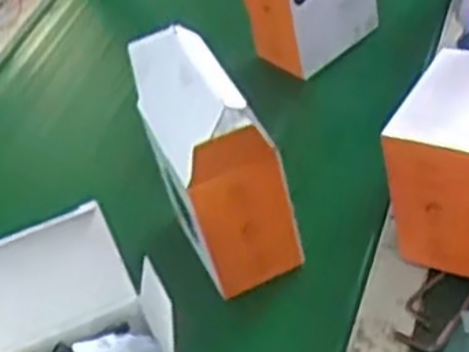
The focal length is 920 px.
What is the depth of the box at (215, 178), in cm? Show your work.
Opposite edges: (163, 29), (269, 282)
Physical size ≈ 18.4 cm
Apparent size = √((269 - 163)² + (282 - 29)²) = 274 px
Depth = focal length · physical size / apparent size = 920 · 18.4 / 274 = 61.8 cm
